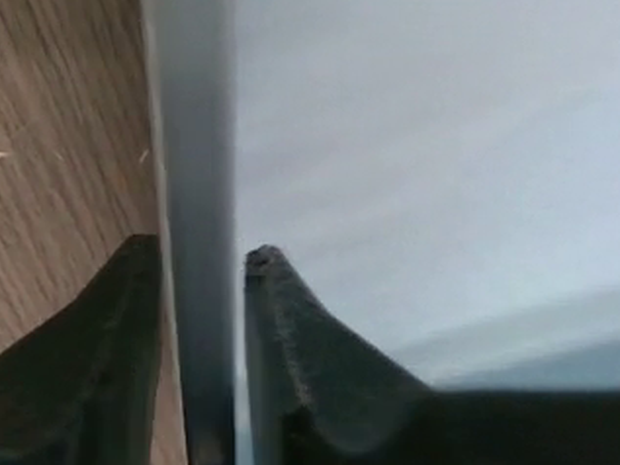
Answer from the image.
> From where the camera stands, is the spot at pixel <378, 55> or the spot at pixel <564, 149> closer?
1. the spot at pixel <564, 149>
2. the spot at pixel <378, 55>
2
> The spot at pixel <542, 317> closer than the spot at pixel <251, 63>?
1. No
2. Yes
1
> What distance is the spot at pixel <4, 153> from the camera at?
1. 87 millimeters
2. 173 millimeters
2
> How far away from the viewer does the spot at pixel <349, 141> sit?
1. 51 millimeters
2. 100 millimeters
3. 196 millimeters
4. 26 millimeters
3
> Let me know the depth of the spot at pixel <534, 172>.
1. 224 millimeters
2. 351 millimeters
1
